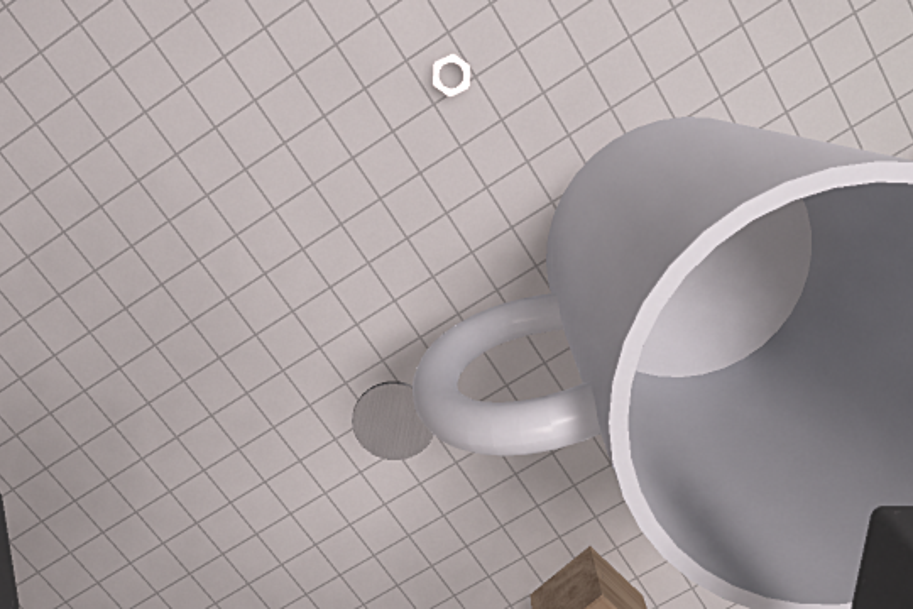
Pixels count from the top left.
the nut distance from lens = 21.1 cm
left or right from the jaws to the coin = Left
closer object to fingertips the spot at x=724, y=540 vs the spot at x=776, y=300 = The spot at x=724, y=540
